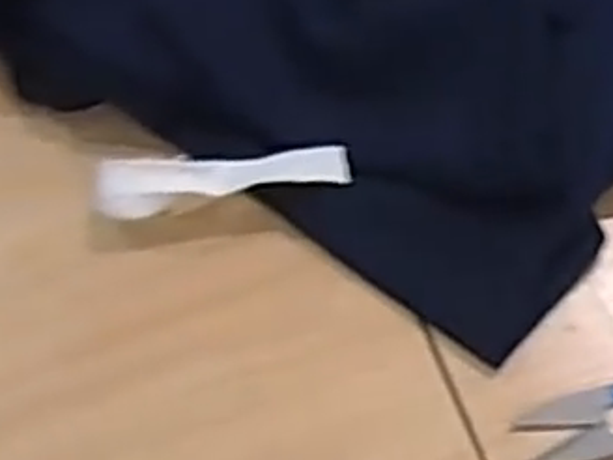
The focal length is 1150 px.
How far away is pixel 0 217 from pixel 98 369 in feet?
0.29

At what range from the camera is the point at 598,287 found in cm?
49.0

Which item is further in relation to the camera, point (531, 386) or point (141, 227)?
point (141, 227)

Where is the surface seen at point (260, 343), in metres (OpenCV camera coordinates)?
(-0.018, 0.047, 0.496)

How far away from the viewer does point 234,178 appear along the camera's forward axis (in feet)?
1.70

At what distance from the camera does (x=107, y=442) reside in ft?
1.58

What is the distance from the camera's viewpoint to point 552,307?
0.49m

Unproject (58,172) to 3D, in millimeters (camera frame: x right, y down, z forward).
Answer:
(-109, -26, 546)

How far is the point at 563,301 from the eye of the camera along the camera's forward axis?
490 mm

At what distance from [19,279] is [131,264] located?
46mm

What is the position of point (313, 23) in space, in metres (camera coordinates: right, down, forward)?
(0.003, -0.090, 0.506)

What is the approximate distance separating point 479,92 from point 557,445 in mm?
153

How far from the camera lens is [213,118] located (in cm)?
51.8

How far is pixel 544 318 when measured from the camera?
0.49 m

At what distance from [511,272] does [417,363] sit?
2.17 inches

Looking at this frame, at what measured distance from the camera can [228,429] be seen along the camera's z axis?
482mm

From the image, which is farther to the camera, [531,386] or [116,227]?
[116,227]

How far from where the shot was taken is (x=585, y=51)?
0.49 metres

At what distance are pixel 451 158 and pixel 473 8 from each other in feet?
0.22

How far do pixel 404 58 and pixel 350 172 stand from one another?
55 millimetres
